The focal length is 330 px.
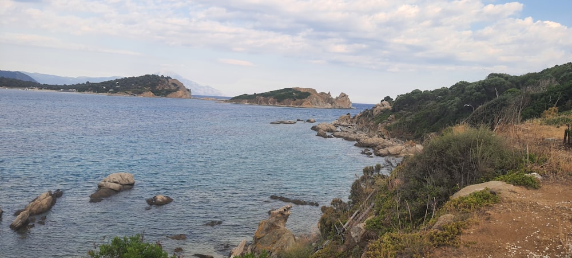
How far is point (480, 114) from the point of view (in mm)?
24156

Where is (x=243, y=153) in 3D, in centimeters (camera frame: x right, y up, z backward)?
(-530, -307, -4191)

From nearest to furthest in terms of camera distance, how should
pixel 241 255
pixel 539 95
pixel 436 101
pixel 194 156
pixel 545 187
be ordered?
pixel 545 187 < pixel 241 255 < pixel 539 95 < pixel 194 156 < pixel 436 101

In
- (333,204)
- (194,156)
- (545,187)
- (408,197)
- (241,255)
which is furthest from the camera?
(194,156)

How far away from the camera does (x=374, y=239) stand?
9164 mm

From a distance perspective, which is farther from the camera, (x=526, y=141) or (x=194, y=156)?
(x=194, y=156)

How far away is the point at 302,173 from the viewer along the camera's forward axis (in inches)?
1271

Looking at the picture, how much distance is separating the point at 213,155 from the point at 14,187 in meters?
19.4

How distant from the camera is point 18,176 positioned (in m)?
26.3

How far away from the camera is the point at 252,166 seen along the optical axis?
3453 cm

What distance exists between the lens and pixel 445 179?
1011 centimetres

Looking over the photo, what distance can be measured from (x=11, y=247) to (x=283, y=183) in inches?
712

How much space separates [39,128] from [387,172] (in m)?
53.1

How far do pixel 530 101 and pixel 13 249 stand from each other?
39.7 m

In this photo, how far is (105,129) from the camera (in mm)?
57250

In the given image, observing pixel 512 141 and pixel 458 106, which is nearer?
pixel 512 141

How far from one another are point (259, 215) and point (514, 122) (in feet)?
47.6

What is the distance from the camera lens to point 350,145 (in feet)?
168

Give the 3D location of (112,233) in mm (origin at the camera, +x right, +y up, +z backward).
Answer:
(-9305, -5583, -17875)

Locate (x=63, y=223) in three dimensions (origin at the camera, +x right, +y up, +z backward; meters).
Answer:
(-12.66, -5.35, -18.89)

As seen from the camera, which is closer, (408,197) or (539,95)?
(408,197)

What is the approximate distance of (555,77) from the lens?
40.1 meters

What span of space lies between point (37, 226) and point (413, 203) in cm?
1968
